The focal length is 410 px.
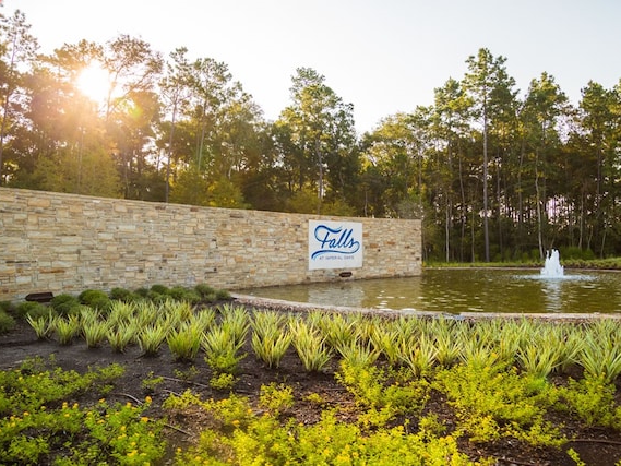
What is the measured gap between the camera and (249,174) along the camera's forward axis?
107 ft

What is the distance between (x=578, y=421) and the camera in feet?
9.51

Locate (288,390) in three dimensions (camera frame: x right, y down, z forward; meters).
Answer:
(-0.17, 1.24, 3.23)

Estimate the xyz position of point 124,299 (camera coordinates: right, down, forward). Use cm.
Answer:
(-377, 135, 839)

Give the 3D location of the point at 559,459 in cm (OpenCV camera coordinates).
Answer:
(149, 136, 242)

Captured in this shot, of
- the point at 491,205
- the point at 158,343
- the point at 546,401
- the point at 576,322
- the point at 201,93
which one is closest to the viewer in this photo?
the point at 546,401

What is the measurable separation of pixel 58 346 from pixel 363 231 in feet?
38.7

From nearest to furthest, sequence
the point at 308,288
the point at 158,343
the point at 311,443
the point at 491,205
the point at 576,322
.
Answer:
the point at 311,443, the point at 158,343, the point at 576,322, the point at 308,288, the point at 491,205

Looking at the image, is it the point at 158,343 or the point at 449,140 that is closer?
the point at 158,343

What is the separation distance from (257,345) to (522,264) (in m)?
20.9

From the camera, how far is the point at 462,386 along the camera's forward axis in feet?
10.2

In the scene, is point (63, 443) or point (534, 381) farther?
point (534, 381)

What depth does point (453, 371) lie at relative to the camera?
3.64m

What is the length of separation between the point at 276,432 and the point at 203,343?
2.45 metres

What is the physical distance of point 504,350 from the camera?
403cm

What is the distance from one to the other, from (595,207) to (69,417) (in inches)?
1343

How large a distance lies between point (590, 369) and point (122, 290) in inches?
323

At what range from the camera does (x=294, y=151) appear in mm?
30385

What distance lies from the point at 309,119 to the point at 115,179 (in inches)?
571

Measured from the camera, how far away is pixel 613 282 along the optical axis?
13.1 m

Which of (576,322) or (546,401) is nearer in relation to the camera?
(546,401)

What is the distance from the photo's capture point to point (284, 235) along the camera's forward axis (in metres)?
13.5

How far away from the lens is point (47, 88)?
80.1 feet
